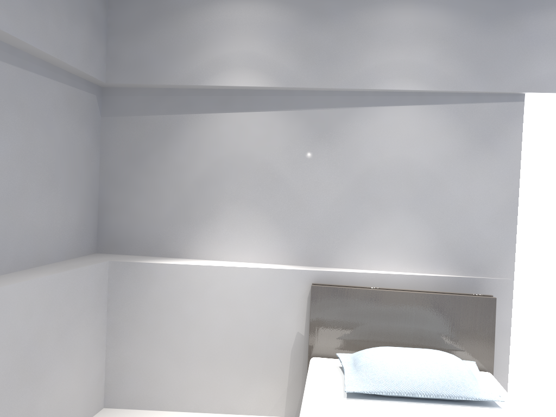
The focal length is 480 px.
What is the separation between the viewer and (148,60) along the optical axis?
302 cm

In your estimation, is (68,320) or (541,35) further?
(541,35)

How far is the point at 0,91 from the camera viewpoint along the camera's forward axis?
224 cm

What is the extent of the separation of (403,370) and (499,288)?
0.99 meters

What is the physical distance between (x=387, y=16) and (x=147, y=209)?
1.91 m

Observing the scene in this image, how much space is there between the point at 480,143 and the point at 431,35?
2.31 ft

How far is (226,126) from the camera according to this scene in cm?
307

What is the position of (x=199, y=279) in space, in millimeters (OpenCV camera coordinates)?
(-472, 426, 2896)

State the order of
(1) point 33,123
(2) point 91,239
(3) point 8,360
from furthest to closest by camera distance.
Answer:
(2) point 91,239, (1) point 33,123, (3) point 8,360

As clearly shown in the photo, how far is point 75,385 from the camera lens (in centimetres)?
262

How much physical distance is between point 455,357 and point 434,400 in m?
0.29

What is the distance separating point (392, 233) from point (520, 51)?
1290 mm

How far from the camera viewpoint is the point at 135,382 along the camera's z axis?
292cm

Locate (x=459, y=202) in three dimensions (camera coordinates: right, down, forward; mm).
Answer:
(1090, -34, 2900)

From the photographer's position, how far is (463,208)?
290 cm

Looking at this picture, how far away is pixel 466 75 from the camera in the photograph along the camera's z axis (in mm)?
2836

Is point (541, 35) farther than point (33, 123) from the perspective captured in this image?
Yes

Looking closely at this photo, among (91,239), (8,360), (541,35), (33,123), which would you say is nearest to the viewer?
(8,360)

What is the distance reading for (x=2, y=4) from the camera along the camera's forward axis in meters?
2.07

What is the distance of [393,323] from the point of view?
274 cm

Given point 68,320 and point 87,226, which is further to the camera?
point 87,226

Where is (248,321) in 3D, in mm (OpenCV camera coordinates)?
(-175, 678, 2899)

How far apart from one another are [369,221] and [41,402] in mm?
2021
